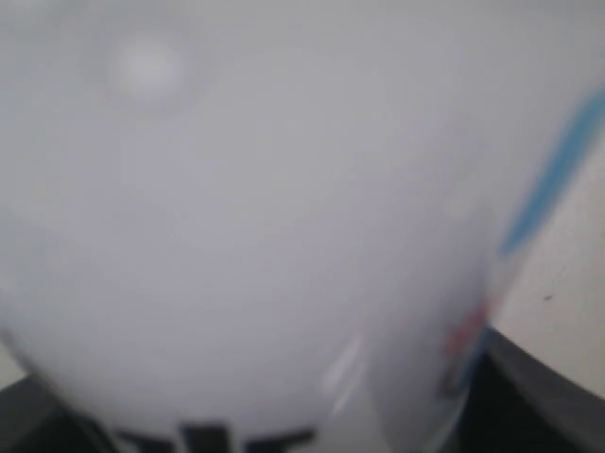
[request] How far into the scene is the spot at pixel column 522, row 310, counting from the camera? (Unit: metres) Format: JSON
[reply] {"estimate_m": 0.168}
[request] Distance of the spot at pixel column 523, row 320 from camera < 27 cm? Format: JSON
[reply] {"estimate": true}
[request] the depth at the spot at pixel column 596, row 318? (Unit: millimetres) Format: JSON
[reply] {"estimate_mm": 165}
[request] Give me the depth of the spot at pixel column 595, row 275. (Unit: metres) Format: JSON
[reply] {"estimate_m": 0.178}
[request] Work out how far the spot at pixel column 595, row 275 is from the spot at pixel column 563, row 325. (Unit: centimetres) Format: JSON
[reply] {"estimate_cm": 2.9}
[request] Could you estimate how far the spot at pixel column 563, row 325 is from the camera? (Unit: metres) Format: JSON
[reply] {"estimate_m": 0.164}
